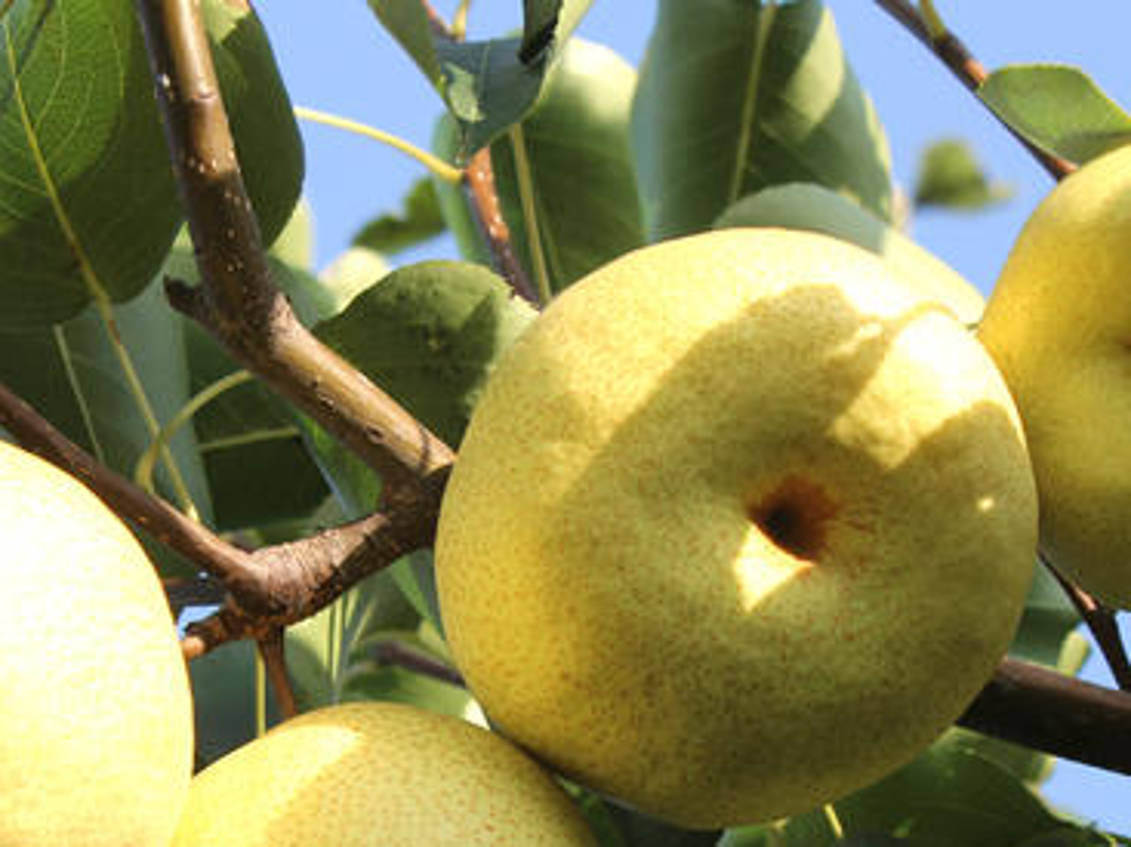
### How much distance separates the camera from the ripe pear at <738, 525>?
roughly 44.9 cm

### I'd like the distance from the camera to the point at <97, 281>.
roughly 52.7 cm

### For this image, determine the depth of the brown branch at <7, 411>.
roughly 47.2 cm

